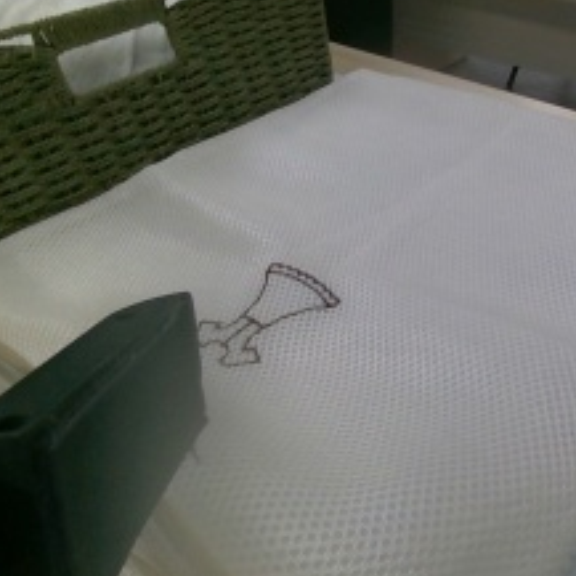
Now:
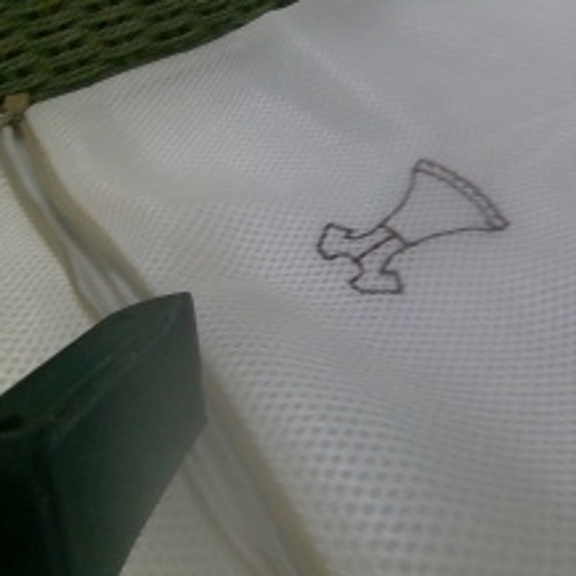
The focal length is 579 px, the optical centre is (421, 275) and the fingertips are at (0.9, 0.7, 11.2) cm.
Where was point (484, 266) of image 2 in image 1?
[322, 334]
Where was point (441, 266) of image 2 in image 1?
[289, 339]
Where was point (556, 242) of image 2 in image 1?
[376, 310]
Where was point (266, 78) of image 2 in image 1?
[148, 217]
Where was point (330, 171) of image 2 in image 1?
[202, 281]
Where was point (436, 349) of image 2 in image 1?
[291, 400]
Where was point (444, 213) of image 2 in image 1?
[290, 300]
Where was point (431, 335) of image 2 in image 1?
[285, 390]
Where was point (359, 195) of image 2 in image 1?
[226, 296]
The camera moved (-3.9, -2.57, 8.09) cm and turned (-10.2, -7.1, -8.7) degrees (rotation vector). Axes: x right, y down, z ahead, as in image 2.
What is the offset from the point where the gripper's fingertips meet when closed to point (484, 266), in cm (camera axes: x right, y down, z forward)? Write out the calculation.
In image 1: (322, 334)
Lens distortion: small
With the camera's turn undone = (322, 334) rotated by (10.2, 7.1, 8.7) degrees = (395, 221)
Disparity in x = 395 − 484 = -89 px
Pixels from centre = 395 − 421 = -26 px
Depth = (focal length × move right − pixels from centre × move ahead) / disparity = (579 × (-3.9) − (-26) × 8.09) / (-89) = (-2258.1 − (-210.34)) / (-89) = -2047.76 / (-89) = 23.0 cm
Right of the camera = (x − centre x) × depth / focal length = (484 − 421) × 23.0 / 579 = 2.5 cm
Down from the camera = (y − centre y) × depth / focal length = (266 − 275) × 23.0 / 579 = -0.4 cm
From the fingertips = (right, down, depth) − fingertips = (2.5, -0.4, 23.0) − (0.9, 0.7, 11.2) = (1.6, -1.1, 11.8) cm
Is that point where the fingertips would close? no
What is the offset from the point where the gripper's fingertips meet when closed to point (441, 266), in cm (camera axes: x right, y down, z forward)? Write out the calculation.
In image 1: (289, 339)
Lens distortion: small
With the camera's turn undone = (289, 339) rotated by (10.2, 7.1, 8.7) degrees = (363, 221)
Disparity in x = 363 − 441 = -78 px
Pixels from centre = 363 − 421 = -58 px
Depth = (focal length × move right − pixels from centre × move ahead) / disparity = (579 × (-3.9) − (-58) × 8.09) / (-78) = (-2258.1 − (-469.22)) / (-78) = -1788.88 / (-78) = 22.9 cm
Right of the camera = (x − centre x) × depth / focal length = (441 − 421) × 22.9 / 579 = 0.8 cm
Down from the camera = (y − centre y) × depth / focal length = (266 − 275) × 22.9 / 579 = -0.4 cm
From the fingertips = (right, down, depth) − fingertips = (0.8, -0.4, 22.9) − (0.9, 0.7, 11.2) = (-0.1, -1.1, 11.7) cm
Is that point where the fingertips would close? no
